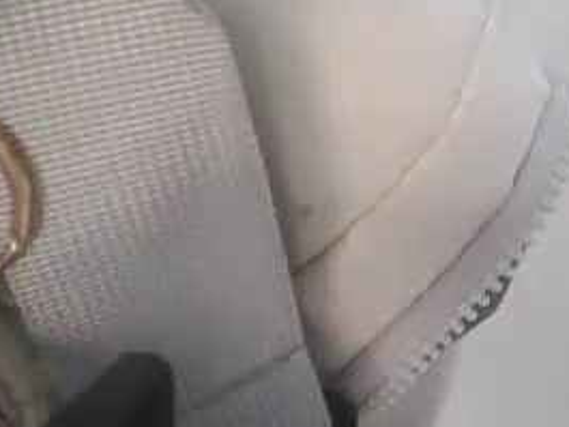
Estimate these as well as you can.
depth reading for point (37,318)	6.4 inches
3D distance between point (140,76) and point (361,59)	1.4 inches
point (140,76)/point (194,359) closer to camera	point (140,76)
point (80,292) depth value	6.4 inches
